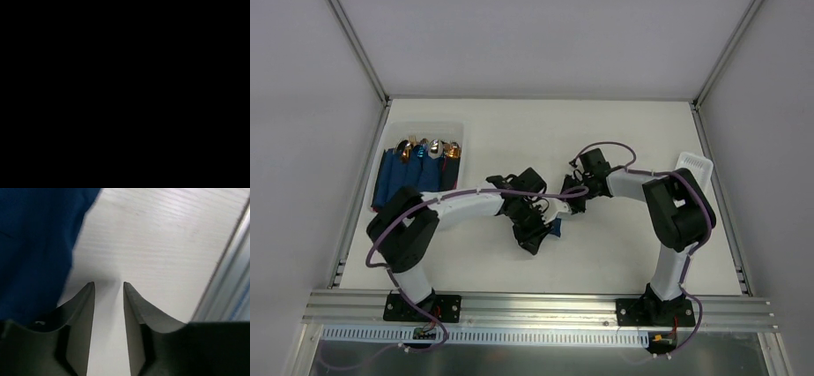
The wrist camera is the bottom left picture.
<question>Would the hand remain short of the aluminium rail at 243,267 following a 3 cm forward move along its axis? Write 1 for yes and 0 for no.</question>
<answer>1</answer>
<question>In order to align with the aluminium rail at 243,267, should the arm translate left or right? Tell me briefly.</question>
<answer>Right, no doubt.</answer>
